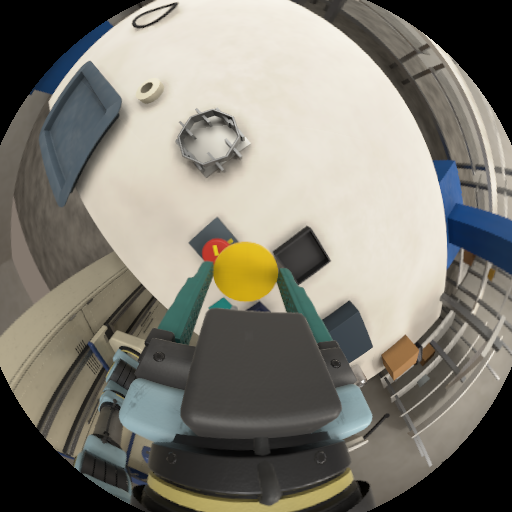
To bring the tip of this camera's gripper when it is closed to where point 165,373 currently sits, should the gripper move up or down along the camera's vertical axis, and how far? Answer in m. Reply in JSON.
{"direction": "down", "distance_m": 0.023}

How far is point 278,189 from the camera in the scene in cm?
33.8

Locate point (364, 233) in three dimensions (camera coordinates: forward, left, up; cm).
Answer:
(38.1, -28.9, 6.0)

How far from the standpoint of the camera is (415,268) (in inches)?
17.28

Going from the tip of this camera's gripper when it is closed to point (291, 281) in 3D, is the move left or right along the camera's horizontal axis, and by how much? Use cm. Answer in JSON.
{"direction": "right", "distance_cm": 4.1}

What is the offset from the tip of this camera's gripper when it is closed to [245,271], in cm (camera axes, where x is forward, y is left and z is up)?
(-0.1, 0.0, 0.1)

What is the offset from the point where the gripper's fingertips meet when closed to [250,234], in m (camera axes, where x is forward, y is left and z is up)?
(0.201, 0.002, 0.064)

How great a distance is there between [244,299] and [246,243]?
63 mm

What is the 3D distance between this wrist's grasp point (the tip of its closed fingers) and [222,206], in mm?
223

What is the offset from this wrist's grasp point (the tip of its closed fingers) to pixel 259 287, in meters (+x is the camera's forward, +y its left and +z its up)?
(0.006, -0.014, -0.016)

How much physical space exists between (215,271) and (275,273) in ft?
0.20

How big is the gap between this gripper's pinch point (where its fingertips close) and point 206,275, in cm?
4.6

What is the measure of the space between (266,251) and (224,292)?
63mm

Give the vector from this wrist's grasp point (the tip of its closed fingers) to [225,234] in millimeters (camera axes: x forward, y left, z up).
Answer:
(190, 56, 63)

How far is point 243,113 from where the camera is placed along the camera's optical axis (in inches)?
10.71

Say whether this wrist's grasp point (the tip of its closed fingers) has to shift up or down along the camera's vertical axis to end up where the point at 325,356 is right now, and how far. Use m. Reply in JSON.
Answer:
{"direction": "down", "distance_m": 0.025}

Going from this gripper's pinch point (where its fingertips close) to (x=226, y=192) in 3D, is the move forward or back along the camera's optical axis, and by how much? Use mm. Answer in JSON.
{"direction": "forward", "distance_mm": 167}

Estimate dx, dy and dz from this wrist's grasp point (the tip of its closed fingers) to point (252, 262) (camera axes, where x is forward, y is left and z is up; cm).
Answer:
(-0.4, -0.7, 1.0)

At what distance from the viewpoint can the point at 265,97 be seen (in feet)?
0.85

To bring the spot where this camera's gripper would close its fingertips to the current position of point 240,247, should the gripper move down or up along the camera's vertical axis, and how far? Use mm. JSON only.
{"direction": "up", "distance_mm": 24}
